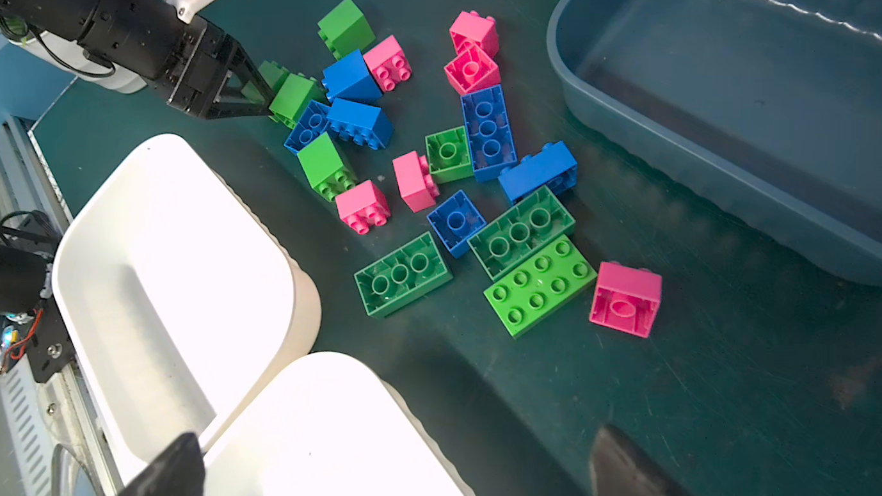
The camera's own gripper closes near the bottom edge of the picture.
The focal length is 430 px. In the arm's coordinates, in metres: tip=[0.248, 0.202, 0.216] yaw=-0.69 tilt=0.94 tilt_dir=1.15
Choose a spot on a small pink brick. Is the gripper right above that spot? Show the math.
Small pink brick: pixel (416, 185)
Spot straight below the gripper: (495, 424)
Gap right in the picture: about -0.037 m
Gap up in the picture: about 0.148 m
Picture right, in the arm's axes = (cos(yaw), sin(yaw)) = (cos(-0.69), sin(-0.69)) = (0.771, -0.637)
Picture up, in the arm's axes = (-sin(yaw), cos(yaw)) = (0.637, 0.771)
Move = gap right * picture right + gap up * picture up = -0.037 * (0.771, -0.637) + 0.148 * (0.637, 0.771) = (0.066, 0.138) m
Target = tip + move = (0.248, 0.202) + (0.066, 0.138) = (0.314, 0.340) m
Length of the move = sqrt(0.066^2 + 0.138^2) = 0.153 m
Lined up (within 0.02 m)? 0.153 >= 0.02, so no
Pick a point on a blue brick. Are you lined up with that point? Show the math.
Blue brick: pixel (493, 150)
Spot straight below the gripper: (495, 424)
Gap right in the picture: about 0.019 m
Gap up in the picture: about 0.171 m
Picture right, in the arm's axes = (cos(yaw), sin(yaw)) = (cos(-0.69), sin(-0.69)) = (0.771, -0.637)
Picture up, in the arm's axes = (-sin(yaw), cos(yaw)) = (0.637, 0.771)
Move = gap right * picture right + gap up * picture up = 0.019 * (0.771, -0.637) + 0.171 * (0.637, 0.771) = (0.124, 0.120) m
Target = tip + move = (0.248, 0.202) + (0.124, 0.120) = (0.372, 0.322) m
Length of the move = sqrt(0.124^2 + 0.120^2) = 0.173 m
Lined up (within 0.02 m)? 0.173 >= 0.02, so no
